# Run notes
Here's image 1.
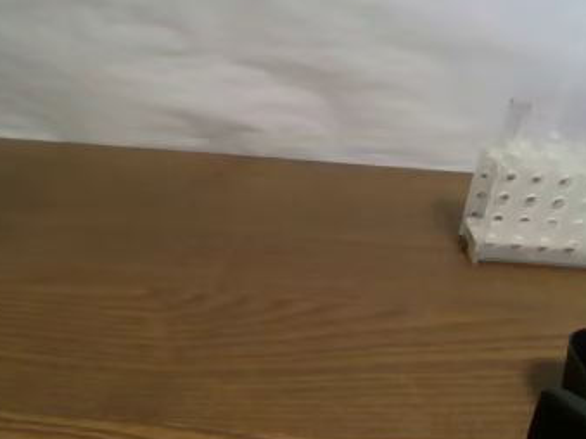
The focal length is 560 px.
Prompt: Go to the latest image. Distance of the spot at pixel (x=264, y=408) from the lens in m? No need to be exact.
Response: About 0.32 m from the camera.

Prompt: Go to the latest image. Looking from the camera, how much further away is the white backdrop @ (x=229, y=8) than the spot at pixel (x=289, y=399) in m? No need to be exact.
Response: by 0.23 m

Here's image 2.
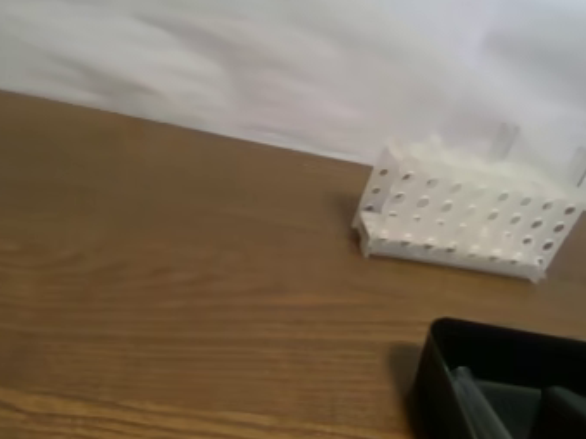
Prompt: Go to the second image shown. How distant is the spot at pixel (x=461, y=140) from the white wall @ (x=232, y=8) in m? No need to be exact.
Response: Roughly 0.31 m.

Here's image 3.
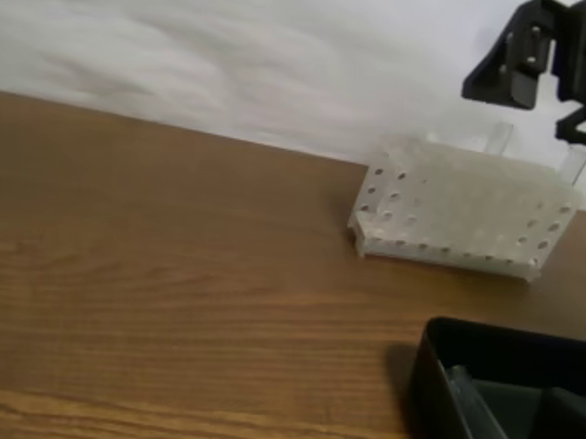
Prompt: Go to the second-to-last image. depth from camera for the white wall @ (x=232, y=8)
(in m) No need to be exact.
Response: Roughly 0.56 m.

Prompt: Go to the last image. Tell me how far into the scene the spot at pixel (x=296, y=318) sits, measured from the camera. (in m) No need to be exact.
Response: Somewhere near 0.40 m.

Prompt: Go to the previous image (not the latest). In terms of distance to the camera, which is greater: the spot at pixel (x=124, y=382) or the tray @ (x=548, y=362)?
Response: It's the tray @ (x=548, y=362).

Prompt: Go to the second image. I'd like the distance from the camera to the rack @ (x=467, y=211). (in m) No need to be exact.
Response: Depth: 0.49 m.

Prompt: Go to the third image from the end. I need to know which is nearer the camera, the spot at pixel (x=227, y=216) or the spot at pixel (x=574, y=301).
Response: That would be the spot at pixel (x=574, y=301).

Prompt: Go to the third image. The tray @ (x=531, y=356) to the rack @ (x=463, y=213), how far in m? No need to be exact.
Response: I get 0.14 m.

